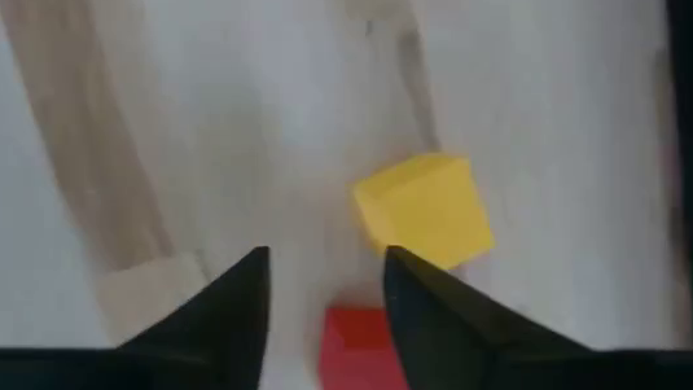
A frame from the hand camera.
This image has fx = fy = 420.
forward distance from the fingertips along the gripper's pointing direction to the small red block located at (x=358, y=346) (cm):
1.0
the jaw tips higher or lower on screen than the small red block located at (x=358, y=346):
higher
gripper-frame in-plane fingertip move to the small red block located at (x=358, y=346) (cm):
right by 1.3, then down by 3.5
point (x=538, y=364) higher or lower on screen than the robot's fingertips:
lower
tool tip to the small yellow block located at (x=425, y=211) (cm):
3.7
